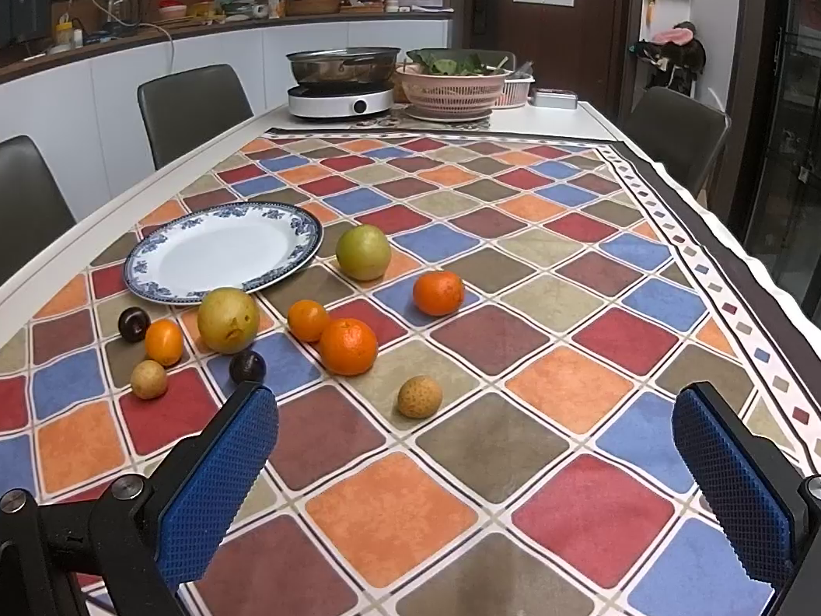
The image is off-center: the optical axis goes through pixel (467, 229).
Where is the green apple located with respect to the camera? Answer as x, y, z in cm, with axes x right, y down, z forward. (-9.6, 0.8, 39.9)
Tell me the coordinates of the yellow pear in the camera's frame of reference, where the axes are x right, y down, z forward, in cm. (-17.3, 5.3, 29.8)
